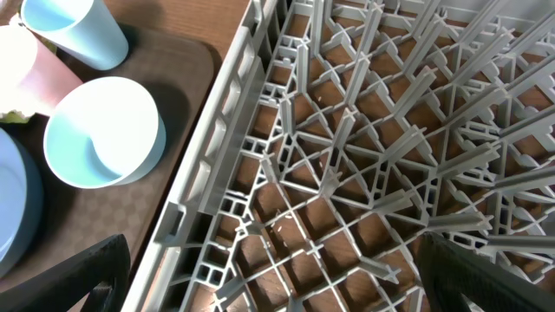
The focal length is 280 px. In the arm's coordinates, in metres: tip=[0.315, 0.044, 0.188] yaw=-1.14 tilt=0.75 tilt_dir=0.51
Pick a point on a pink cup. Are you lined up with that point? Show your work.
Pink cup: pixel (39, 81)
Spot straight below the gripper: (290, 251)
Offset right in the image ~ -0.245 m
Offset up in the image ~ 0.159 m
Image right, in the arm's axes = (cos(yaw), sin(yaw)) = (cos(-1.14), sin(-1.14)) = (0.418, -0.909)
Image up, in the arm's axes = (-sin(yaw), cos(yaw)) = (0.909, 0.418)
Move = offset right * image right + offset up * image up = -0.245 * (0.418, -0.909) + 0.159 * (0.909, 0.418) = (0.042, 0.289) m
Target = tip + move = (0.315, 0.044) + (0.042, 0.289) = (0.357, 0.333) m
Distance to move = sqrt(0.042**2 + 0.289**2) = 0.292 m
Lined up (within 0.02 m)? 0.292 >= 0.02, so no
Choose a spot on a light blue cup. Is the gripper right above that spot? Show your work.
Light blue cup: pixel (105, 133)
Spot straight below the gripper: (290, 251)
Offset right in the image ~ -0.216 m
Offset up in the image ~ 0.129 m
Image right, in the arm's axes = (cos(yaw), sin(yaw)) = (cos(-1.14), sin(-1.14)) = (0.418, -0.909)
Image up, in the arm's axes = (-sin(yaw), cos(yaw)) = (0.909, 0.418)
Move = offset right * image right + offset up * image up = -0.216 * (0.418, -0.909) + 0.129 * (0.909, 0.418) = (0.027, 0.250) m
Target = tip + move = (0.315, 0.044) + (0.027, 0.250) = (0.342, 0.294) m
Distance to move = sqrt(0.027**2 + 0.250**2) = 0.251 m
Lined up (within 0.02 m)? 0.251 >= 0.02, so no
